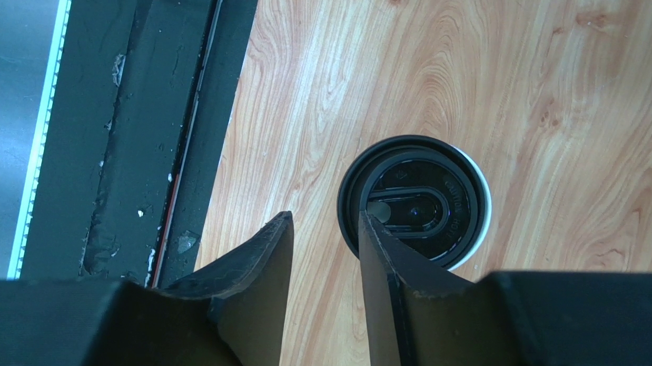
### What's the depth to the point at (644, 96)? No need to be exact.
29cm

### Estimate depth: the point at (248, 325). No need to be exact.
7cm

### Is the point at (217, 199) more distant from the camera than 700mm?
No

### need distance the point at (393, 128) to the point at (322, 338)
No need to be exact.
21cm

